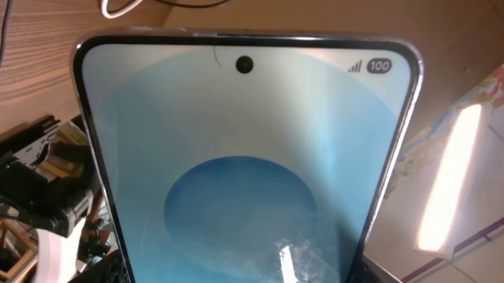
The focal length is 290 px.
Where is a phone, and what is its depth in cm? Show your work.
Position in the image: (245, 124)
Edges: (99, 176), (388, 176)
Span in pixels = 388 − 99 = 289 px
True span ≈ 7.2 cm
Depth = focal length × true span ÷ span in pixels = 290 × 7.2 ÷ 289 = 7.2 cm
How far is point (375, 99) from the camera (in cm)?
6.1
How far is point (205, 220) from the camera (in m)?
0.08
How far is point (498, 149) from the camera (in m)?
2.03
